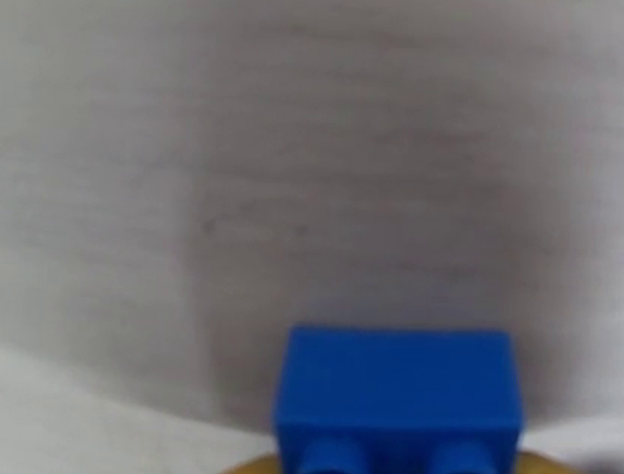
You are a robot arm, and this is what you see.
> Which is nearer to the camera, would you say: the surface at (90, 459) or the bench at pixel (356, 45)?
bench at pixel (356, 45)
> Determine whether the surface at (150, 261) is positioned at a distance of less than 4 cm from the camera. True or false?
false
> How far does the blue brick at pixel (395, 405) lie from the point of view of this shot? Measure in cm.
7.6
> How much is the distance from the bench at pixel (356, 45) to the blue brick at pixel (395, 405)? Measure in cm.
4.4
> Distance, the surface at (158, 188) to the surface at (429, 419)? Measure in cm.
4.6
> The surface at (390, 147) is how far from the camera? Measure in cm.
7.7
> Depth to the surface at (158, 188), please. Measure in cm.
8.4
> Depth of the surface at (341, 461) from the viewer? Measure in cm.
7.4
